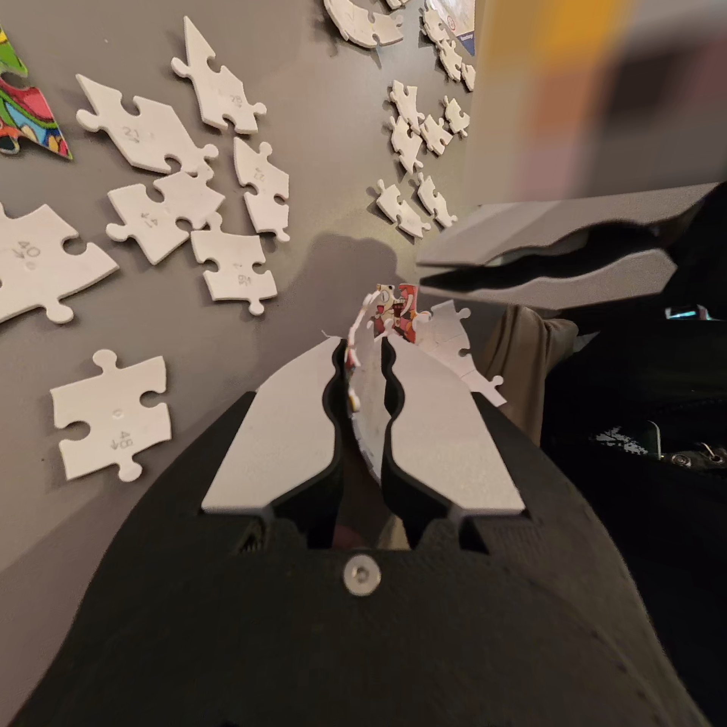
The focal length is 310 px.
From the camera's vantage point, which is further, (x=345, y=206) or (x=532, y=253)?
(x=345, y=206)

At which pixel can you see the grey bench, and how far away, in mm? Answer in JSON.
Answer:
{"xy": [275, 354], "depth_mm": 132}

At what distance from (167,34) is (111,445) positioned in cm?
15.8

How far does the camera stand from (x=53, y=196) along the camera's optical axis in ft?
0.307

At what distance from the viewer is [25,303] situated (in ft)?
0.279

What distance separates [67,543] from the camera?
0.085 m

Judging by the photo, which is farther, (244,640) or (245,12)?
(245,12)

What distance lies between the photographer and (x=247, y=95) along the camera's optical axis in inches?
5.52

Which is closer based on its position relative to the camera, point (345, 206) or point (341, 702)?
point (341, 702)

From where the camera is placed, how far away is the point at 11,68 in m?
0.088

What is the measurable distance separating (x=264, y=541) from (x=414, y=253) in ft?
0.609

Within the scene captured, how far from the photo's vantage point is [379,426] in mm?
143

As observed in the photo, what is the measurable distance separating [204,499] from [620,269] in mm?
164

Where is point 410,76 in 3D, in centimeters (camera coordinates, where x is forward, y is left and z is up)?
(22.7, -3.5, 21.3)

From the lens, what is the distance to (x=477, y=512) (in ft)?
0.203

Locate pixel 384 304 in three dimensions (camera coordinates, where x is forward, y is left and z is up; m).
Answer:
(0.146, -0.010, 0.028)

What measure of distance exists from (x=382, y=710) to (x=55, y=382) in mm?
111

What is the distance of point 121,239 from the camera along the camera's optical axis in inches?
3.94
